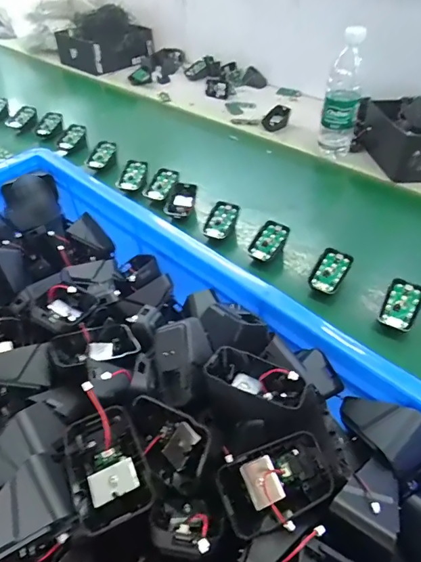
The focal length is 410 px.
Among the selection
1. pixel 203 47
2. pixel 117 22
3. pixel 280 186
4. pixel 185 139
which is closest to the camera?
pixel 280 186

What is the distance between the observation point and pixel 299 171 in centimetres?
87.3

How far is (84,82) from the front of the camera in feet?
4.139

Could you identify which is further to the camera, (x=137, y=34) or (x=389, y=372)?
(x=137, y=34)

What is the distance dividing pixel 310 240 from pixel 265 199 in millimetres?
142

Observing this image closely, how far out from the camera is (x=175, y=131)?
42.77 inches

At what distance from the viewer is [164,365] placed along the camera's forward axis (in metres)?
0.314

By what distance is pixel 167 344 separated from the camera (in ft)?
1.041

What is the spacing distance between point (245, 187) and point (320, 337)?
703 millimetres

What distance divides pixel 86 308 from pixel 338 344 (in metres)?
0.237

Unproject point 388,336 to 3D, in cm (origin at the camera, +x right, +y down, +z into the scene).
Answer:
(22.7, 7.1, 52.6)

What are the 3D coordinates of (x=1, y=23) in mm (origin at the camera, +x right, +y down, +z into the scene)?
(-824, -1013, 1619)

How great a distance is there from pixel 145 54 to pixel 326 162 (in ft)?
2.733

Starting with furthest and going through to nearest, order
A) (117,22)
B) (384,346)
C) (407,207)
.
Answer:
(117,22)
(407,207)
(384,346)

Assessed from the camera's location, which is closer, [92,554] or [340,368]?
[92,554]

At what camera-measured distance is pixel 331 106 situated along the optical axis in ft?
2.604

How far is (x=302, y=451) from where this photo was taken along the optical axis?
28.1 cm

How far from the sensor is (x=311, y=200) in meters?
0.895

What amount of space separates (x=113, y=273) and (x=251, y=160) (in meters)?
0.556

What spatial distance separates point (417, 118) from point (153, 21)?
97.1 cm

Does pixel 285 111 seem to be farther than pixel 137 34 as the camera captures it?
No

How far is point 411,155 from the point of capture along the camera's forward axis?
73.9cm

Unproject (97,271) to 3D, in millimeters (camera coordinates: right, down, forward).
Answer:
(-134, -12, 491)
